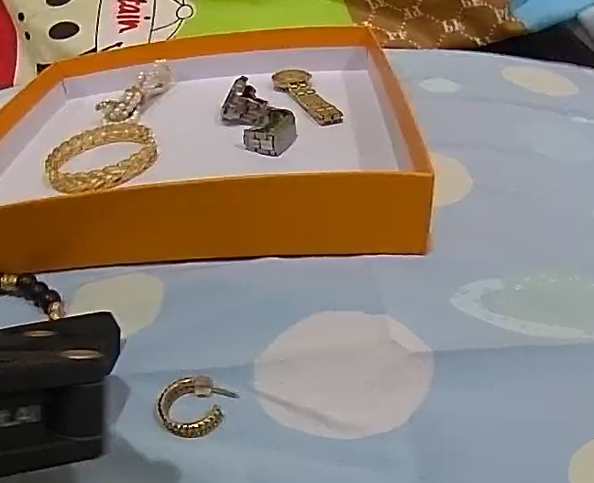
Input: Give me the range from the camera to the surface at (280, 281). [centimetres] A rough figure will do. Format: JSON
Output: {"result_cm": 19}
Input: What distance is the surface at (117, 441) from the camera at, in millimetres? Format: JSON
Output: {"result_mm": 138}
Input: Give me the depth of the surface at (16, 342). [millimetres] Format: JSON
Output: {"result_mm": 98}
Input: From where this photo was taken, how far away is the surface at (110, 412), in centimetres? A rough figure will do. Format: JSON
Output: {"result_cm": 15}
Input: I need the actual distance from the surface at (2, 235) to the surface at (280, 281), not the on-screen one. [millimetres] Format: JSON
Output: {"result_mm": 103}
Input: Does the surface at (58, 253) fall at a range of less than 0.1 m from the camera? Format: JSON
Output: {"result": false}
